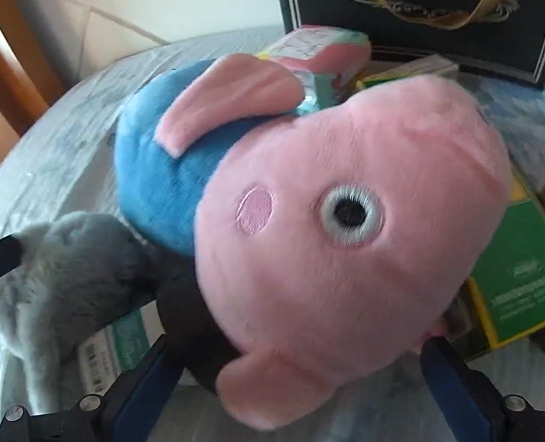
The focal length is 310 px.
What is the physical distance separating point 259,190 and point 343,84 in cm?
17.2

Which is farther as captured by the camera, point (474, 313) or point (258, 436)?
point (258, 436)

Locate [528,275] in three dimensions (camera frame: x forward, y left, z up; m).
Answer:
(0.082, -0.093, -0.018)

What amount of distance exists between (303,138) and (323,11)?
235 millimetres

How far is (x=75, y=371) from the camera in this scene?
0.362 ft

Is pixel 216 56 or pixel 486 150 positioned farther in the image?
pixel 216 56

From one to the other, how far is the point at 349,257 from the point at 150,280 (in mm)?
112

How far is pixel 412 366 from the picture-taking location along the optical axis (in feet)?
0.390

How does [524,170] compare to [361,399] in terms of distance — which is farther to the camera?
[524,170]

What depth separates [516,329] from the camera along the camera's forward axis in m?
0.074

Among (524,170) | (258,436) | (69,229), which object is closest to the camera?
(258,436)

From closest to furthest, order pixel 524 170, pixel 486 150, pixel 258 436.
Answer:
pixel 486 150 → pixel 258 436 → pixel 524 170

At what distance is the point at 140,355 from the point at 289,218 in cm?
9.7

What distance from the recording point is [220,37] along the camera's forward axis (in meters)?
0.385

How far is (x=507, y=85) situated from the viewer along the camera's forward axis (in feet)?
0.712

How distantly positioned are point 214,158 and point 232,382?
6.8 centimetres

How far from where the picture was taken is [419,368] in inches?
4.62

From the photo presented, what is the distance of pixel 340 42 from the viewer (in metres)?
0.209

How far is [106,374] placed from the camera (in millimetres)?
113

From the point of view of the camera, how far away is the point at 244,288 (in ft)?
0.249

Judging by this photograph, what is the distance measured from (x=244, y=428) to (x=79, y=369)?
0.273ft

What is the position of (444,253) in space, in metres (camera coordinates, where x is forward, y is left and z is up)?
(0.062, -0.039, -0.007)

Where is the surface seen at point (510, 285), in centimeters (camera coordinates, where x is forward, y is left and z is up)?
(8.3, -8.3, -2.1)
